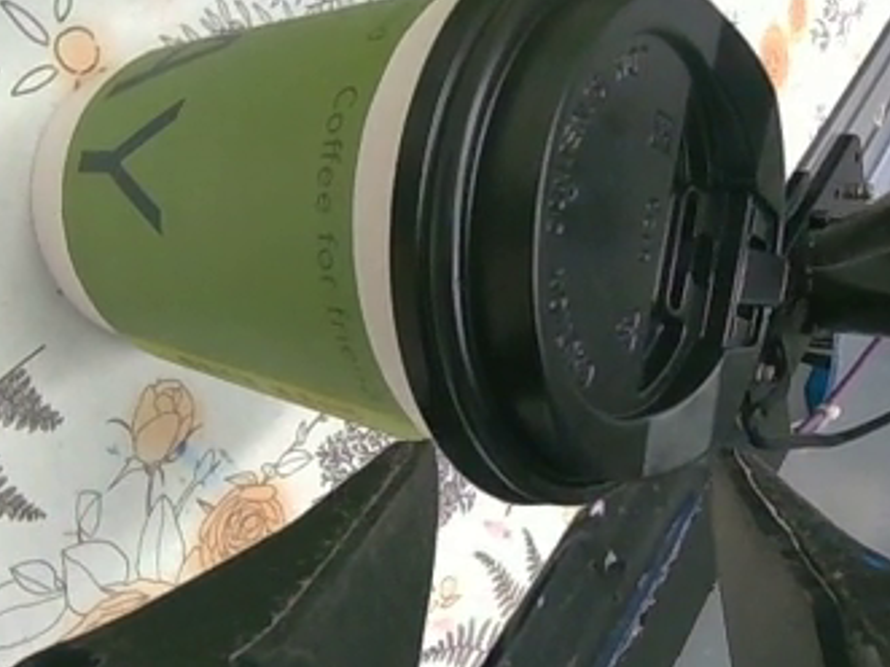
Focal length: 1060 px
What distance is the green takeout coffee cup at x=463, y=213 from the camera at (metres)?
0.136 m
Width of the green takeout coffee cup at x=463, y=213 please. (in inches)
3.1 in
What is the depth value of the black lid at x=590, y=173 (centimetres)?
14.6 cm
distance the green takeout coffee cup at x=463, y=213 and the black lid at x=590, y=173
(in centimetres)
2.0 cm
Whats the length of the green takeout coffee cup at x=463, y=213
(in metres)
0.124 m
